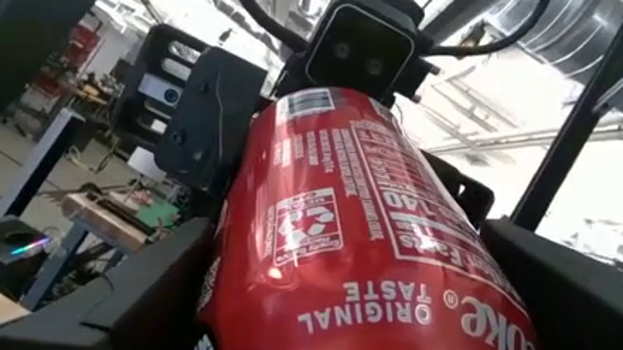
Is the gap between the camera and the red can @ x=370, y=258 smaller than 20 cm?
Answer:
yes
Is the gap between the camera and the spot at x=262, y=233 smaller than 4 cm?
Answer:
no
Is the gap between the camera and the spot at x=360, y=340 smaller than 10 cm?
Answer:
yes
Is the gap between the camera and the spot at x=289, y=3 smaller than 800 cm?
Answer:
yes
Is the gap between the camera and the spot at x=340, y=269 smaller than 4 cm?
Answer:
no
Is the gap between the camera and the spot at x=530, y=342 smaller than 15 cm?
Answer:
yes
